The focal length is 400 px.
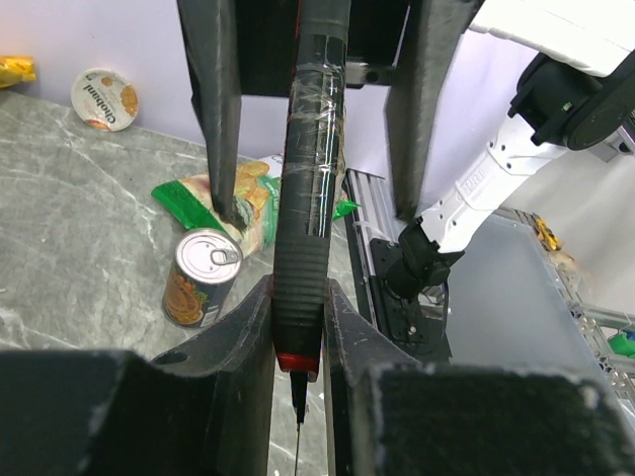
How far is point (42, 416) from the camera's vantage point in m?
0.03

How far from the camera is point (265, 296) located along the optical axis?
12.2cm

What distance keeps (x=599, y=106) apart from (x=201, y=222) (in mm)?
463

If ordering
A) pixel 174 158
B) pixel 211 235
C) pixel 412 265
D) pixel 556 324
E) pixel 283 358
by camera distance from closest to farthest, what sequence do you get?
pixel 283 358, pixel 211 235, pixel 412 265, pixel 174 158, pixel 556 324

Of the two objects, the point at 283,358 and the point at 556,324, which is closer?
the point at 283,358

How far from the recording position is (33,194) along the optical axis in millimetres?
510

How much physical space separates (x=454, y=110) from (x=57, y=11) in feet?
2.20

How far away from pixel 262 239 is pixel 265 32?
0.42 metres

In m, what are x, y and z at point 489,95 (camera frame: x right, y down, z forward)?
(0.324, -0.268, 0.741)

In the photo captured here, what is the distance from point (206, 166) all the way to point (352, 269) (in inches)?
11.99

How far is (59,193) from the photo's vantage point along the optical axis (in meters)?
0.53

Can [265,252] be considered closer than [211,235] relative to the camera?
No

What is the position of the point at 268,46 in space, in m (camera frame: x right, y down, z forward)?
(-0.020, -0.081, 0.166)

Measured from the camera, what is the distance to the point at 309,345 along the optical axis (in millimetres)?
116

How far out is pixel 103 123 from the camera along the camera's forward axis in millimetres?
627

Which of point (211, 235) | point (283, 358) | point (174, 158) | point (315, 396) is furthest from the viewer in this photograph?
point (174, 158)

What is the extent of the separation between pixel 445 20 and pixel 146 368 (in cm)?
13.3

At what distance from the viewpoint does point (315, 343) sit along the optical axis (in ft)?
0.38

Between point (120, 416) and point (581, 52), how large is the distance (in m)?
0.42

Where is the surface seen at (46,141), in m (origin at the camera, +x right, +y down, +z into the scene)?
(-0.395, -0.141, 0.572)

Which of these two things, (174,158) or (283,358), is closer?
(283,358)

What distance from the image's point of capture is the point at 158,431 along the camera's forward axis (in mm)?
47

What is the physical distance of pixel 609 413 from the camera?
0.100 ft
